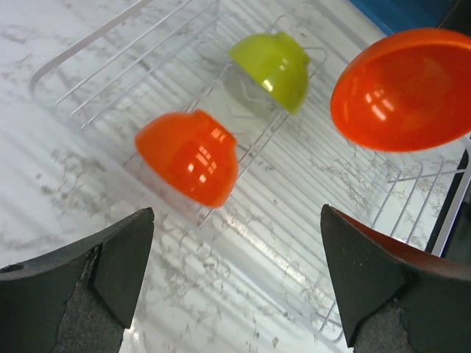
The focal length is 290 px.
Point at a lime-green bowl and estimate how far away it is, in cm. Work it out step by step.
Position in the image: (274, 59)
Endpoints: (249, 36), (307, 90)
Apparent span = sqrt((307 - 249)**2 + (90 - 36)**2) = 79 px
Physical span ~ 8.9 cm
Distance = focal length * physical span / apparent span = 290 * 8.9 / 79 = 32.7 cm
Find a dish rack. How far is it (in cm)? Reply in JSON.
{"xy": [149, 64], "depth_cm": 38.5}
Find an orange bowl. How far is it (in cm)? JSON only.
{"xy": [401, 95], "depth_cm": 24.5}
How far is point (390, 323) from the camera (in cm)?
8.0
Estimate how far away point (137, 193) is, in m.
0.34
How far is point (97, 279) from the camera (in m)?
0.09
